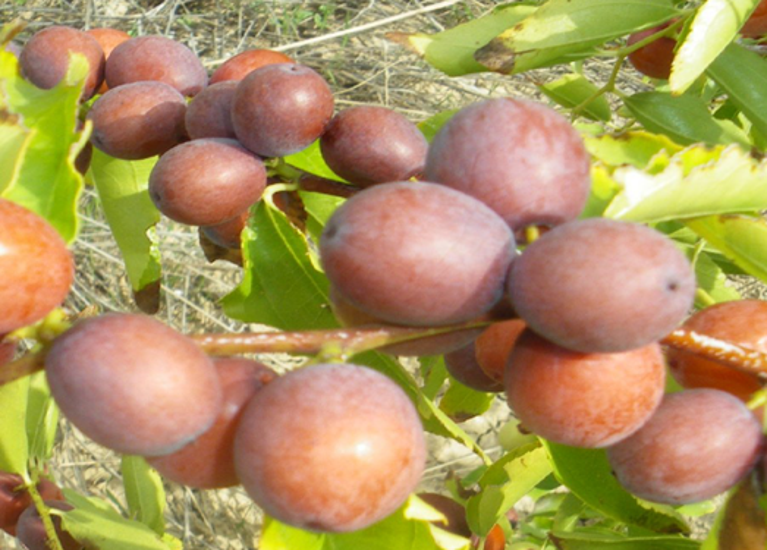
<question>Estimate the camera's range to the spot at pixel (489, 165). In cm, please. Just the number.</question>
<answer>18.5</answer>
<question>Report the depth value at the reddish-brown fruit seen at (330, 448). In cm, please. Just the number.</question>
<answer>16.5</answer>
<question>Is the spot at pixel (57, 214) more remote from the camera than the spot at pixel (316, 423)?</question>
<answer>yes</answer>
<question>Between the reddish-brown fruit seen at (330, 448) and the ripe jujube fruit seen at (417, 254), what's the distance, in cm? Just the number.</question>
<answer>2.7</answer>
<question>Depth estimate for the ripe jujube fruit seen at (417, 254), please. In cm, please. Just the number.</question>
<answer>17.1</answer>
<question>Under 8 cm from the camera, the spot at pixel (474, 307)?</question>
<answer>no</answer>
